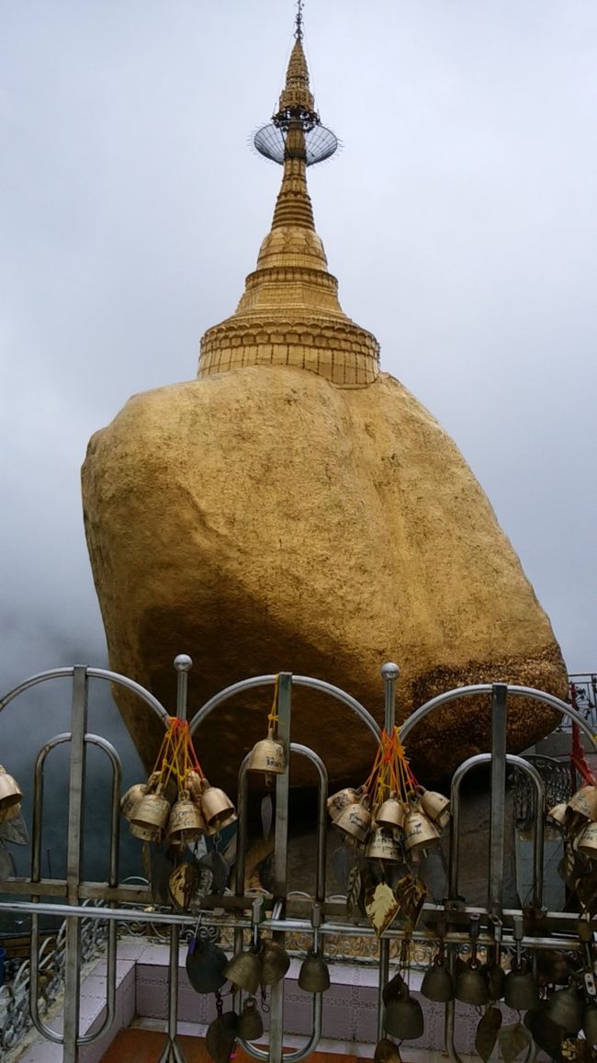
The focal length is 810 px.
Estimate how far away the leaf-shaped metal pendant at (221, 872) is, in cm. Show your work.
Edge pixels: (221, 852), (221, 895)
Actual size ≈ 12.8 cm
Apparent size = 895 - 852 = 43 px
Distance = focal length · actual size / apparent size = 810 · 12.8 / 43 = 241.1 cm
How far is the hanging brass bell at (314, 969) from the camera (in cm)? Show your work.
Edge pixels: (312, 949), (312, 995)
Actual size ≈ 13.2 cm
Apparent size = 995 - 949 = 46 px
Distance = focal length · actual size / apparent size = 810 · 13.2 / 46 = 232.4 cm
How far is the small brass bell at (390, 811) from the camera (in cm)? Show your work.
Edge pixels: (392, 796), (392, 828)
Actual size ≈ 8.7 cm
Apparent size = 828 - 796 = 32 px
Distance = focal length · actual size / apparent size = 810 · 8.7 / 32 = 220.2 cm
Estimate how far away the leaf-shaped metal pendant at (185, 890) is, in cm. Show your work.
Edge pixels: (189, 862), (176, 908)
Actual size ≈ 13.5 cm
Apparent size = √((189 - 176)² + (908 - 862)²) = 48 px
Distance = focal length · actual size / apparent size = 810 · 13.5 / 48 = 227.8 cm
